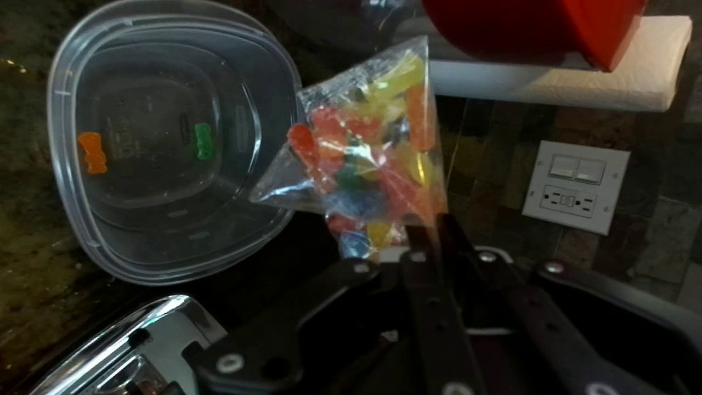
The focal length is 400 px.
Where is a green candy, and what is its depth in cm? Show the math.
Position in the image: (203, 130)
Endpoints: (202, 123), (206, 159)
Apparent size = sqrt((206 - 202)**2 + (159 - 123)**2) = 36 px
Actual size ~ 3.0 cm
Depth = focal length * actual size / apparent size = 400 * 3.0 / 36 = 33.3 cm
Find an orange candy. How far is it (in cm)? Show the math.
Position in the image: (89, 139)
Endpoints: (87, 132), (97, 173)
Apparent size = sqrt((97 - 87)**2 + (173 - 132)**2) = 42 px
Actual size ~ 2.9 cm
Depth = focal length * actual size / apparent size = 400 * 2.9 / 42 = 27.6 cm
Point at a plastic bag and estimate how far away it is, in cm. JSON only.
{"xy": [384, 187], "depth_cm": 16.9}
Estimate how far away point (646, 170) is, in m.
0.517
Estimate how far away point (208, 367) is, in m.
0.082
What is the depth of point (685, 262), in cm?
49.4
